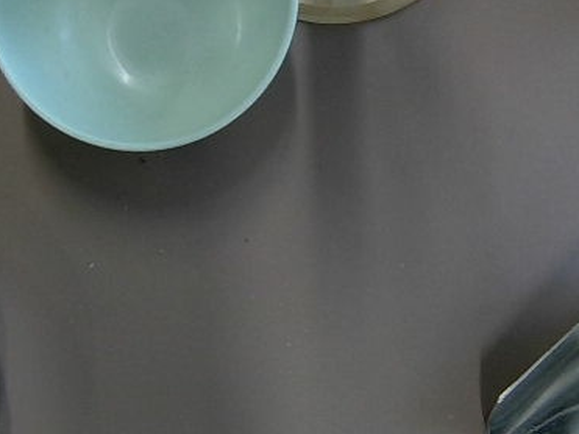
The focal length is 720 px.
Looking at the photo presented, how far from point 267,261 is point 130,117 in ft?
0.314

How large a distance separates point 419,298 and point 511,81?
0.116m

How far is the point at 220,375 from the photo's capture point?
13.98 inches

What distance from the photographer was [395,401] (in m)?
0.354

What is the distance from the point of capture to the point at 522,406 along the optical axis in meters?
0.337

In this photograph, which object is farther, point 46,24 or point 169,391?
point 169,391

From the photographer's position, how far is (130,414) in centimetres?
35.4

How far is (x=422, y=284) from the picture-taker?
14.04 inches

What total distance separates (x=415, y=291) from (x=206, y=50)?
0.156 metres

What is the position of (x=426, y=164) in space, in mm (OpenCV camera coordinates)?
(68, -26, 359)

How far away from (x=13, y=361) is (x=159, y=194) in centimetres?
11.2

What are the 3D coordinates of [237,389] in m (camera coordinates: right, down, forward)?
(-0.026, 0.085, 0.355)

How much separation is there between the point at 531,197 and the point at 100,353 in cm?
22.7

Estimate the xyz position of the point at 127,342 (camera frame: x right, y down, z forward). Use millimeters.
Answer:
(-81, 63, 356)

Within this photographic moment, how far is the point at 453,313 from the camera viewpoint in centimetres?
35.6

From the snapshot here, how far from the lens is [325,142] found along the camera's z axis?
14.17 inches

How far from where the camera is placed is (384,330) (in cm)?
35.6

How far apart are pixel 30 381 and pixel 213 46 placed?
189 mm

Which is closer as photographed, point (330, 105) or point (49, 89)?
point (49, 89)

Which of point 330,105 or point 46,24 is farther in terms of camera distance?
point 330,105

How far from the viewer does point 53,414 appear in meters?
0.355
